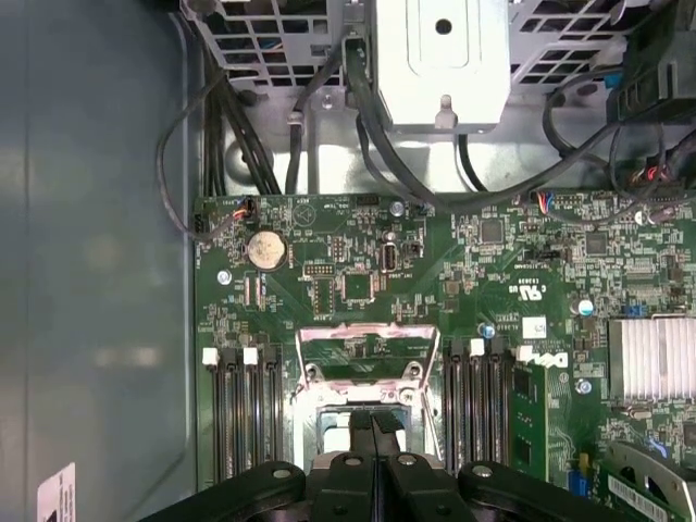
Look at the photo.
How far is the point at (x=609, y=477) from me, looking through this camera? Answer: About 20.5 centimeters
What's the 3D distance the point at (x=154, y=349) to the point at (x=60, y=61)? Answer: About 11.6 centimeters
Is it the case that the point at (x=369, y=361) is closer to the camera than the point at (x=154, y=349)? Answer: No
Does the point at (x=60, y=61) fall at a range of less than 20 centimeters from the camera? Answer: Yes
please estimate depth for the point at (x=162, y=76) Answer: About 20.1 centimeters
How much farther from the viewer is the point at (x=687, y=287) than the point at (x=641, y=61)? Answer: About 5.9 centimeters
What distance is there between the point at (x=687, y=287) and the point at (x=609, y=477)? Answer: About 11.4 centimeters
